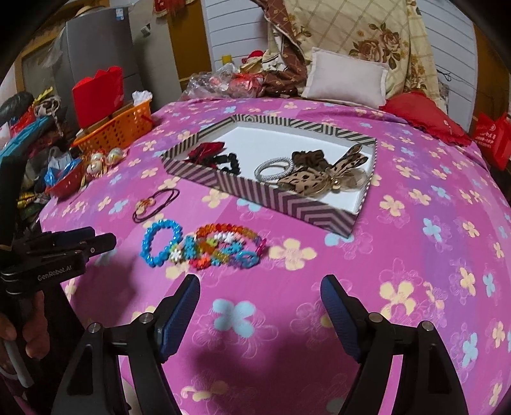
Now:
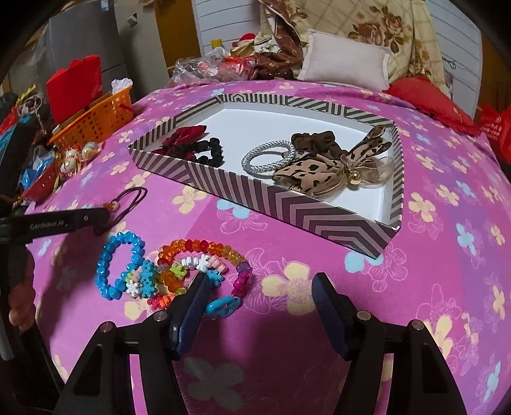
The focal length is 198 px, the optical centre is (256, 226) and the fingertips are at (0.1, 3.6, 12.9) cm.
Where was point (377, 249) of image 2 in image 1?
[347, 230]
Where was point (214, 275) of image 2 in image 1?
[236, 245]
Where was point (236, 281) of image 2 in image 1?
[253, 248]
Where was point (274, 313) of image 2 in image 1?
[276, 269]
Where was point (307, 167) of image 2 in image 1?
[301, 177]
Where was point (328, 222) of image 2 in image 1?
[313, 211]
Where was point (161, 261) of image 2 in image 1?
[198, 236]
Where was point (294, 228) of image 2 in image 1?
[290, 217]
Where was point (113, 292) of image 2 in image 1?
[157, 261]
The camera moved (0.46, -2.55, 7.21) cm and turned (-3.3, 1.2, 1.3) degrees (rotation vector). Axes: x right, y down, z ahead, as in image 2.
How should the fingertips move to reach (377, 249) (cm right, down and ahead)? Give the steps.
Match in image 1: (347, 230)
Lens distortion: too large to triangulate
Depth by eye ≈ 11.9 cm
Right of the camera ≈ 8.5 cm
Down from the camera ≈ 1.6 cm
From the fingertips = (right, down, depth) − fingertips = (8.5, 1.6, 11.9) − (0.1, 3.6, 12.9) = (8.4, -2.0, -1.0) cm
If I closed now, would that point be between the fingertips? no
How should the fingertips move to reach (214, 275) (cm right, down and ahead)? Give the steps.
Match in image 1: (236, 245)
Lens distortion: small
Corrected for the turn = (236, 245) rotated by (3.3, -1.2, -1.3) degrees = (232, 234)
Parallax in y = 234 − 275 = -41 px
Pixels from centre = 234 − 226 = 8 px
Depth = (focal length × move down − pixels from centre × move ahead) ÷ parallax = (198 × (-2.55) − 8 × 7.21) ÷ (-41) = (-504.9 − 57.68) ÷ (-41) = -562.58 ÷ (-41) = 13.7 cm
Right of the camera ≈ -3.1 cm
Down from the camera ≈ 3.5 cm
From the fingertips = (right, down, depth) − fingertips = (-3.1, 3.5, 13.7) − (0.1, 3.6, 12.9) = (-3.2, -0.1, 0.8) cm
If I closed now, would that point be between the fingertips? maybe
